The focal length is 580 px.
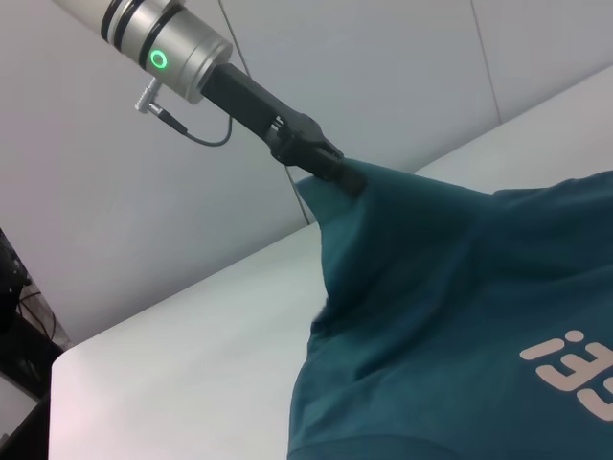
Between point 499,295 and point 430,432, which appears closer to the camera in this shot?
point 430,432

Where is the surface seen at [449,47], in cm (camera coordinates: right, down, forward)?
(21.8, -29.3, 93.1)

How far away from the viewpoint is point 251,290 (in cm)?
75.6

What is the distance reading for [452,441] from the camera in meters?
0.40

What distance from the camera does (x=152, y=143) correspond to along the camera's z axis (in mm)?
795

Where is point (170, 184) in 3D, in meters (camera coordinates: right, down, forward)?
(-0.200, -0.067, 0.821)

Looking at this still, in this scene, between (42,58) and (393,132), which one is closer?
(42,58)

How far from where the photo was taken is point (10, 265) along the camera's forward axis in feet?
4.95

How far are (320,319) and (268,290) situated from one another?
16.8cm

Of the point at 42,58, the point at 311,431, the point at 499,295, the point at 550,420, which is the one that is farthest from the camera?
the point at 42,58

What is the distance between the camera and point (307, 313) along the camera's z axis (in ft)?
2.11

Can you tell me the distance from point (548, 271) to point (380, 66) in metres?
0.48

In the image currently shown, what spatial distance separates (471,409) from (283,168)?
534 mm

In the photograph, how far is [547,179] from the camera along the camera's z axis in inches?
28.64

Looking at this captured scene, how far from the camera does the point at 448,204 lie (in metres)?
0.54

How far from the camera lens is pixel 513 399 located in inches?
16.32

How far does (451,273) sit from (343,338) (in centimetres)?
11.9

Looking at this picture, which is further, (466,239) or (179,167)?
(179,167)

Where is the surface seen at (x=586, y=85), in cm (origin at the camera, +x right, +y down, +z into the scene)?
(47.0, -25.0, 100.6)

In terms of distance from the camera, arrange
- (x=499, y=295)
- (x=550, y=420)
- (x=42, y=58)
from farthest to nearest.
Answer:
(x=42, y=58), (x=499, y=295), (x=550, y=420)

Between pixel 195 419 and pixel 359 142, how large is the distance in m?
0.52

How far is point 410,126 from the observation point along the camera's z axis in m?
0.94

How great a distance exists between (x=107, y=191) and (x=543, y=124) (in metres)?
0.66
